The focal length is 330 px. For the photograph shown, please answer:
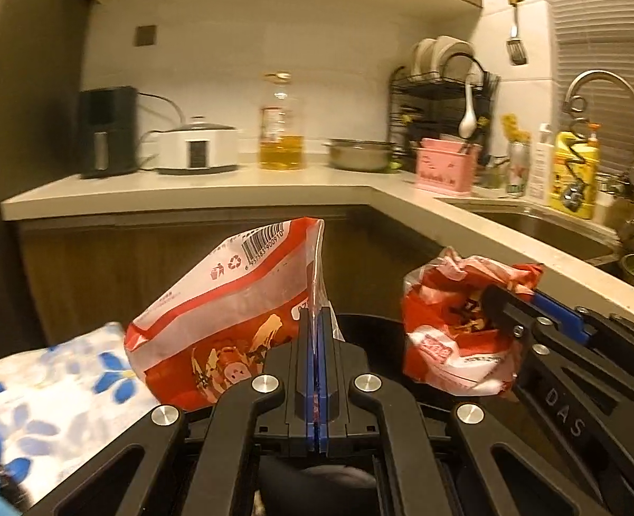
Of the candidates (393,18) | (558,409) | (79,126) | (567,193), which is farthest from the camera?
(393,18)

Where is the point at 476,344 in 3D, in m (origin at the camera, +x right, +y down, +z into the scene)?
(0.084, 0.047, 0.153)

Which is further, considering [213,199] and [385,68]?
[385,68]

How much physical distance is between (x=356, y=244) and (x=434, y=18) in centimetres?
114.1

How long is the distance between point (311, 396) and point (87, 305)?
873 mm

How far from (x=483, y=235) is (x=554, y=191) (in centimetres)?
54.4

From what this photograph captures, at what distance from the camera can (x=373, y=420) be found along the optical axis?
0.075 meters

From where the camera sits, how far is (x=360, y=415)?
76 millimetres

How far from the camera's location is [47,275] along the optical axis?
64.3 cm

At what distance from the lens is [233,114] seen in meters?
1.130

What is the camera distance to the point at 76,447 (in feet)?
0.722

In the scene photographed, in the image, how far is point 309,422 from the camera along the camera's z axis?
0.244 feet

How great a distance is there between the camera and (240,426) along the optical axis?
67 mm

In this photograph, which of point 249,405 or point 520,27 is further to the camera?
point 520,27

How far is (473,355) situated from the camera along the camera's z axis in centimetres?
15.0

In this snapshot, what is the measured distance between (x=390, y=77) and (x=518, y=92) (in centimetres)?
58.2

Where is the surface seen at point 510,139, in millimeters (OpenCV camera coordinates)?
(606, -361, 842)

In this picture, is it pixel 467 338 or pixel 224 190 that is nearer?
pixel 467 338

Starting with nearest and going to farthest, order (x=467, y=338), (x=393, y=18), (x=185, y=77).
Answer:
(x=467, y=338) → (x=185, y=77) → (x=393, y=18)

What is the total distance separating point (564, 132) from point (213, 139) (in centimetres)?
101.4

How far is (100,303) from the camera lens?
0.713 m

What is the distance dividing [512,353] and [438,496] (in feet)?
0.417

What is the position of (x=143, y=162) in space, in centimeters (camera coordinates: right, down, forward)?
(-62.5, -33.5, 101.9)
